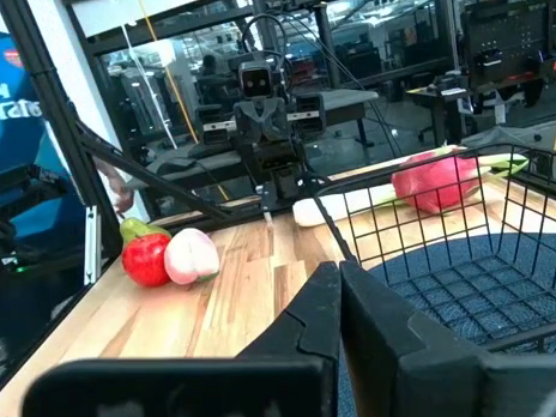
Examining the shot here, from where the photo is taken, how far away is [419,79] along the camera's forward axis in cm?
362.0

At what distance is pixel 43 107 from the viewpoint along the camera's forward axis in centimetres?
69.5

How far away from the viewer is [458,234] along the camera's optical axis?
492 millimetres

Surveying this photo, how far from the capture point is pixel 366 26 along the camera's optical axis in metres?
3.513

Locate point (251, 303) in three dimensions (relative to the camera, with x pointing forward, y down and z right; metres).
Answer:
(0.481, 0.118, -0.032)

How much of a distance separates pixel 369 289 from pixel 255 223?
2.169 ft

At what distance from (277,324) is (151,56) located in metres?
3.919

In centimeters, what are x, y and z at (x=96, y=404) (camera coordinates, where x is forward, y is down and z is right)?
(3.6, 1.8, -1.7)

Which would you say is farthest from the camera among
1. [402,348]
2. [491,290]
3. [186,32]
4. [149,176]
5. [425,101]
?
[186,32]

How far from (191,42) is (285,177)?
126.21 inches

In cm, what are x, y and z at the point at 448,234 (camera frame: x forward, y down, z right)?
(46.7, 3.2, 21.3)

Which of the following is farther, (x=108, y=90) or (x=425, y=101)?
(x=108, y=90)

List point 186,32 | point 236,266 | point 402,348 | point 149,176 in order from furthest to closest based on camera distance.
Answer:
point 186,32, point 149,176, point 236,266, point 402,348

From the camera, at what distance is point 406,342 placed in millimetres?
60

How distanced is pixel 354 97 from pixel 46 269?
90.8 cm

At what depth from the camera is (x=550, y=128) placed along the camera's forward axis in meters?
3.367

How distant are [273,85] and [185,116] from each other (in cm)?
326.4

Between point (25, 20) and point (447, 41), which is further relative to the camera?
point (447, 41)

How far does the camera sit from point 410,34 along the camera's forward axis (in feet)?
11.493

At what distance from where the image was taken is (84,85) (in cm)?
336.5

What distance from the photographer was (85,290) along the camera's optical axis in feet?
2.172

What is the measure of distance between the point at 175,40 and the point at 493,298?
12.135 ft

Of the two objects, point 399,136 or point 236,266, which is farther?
point 399,136
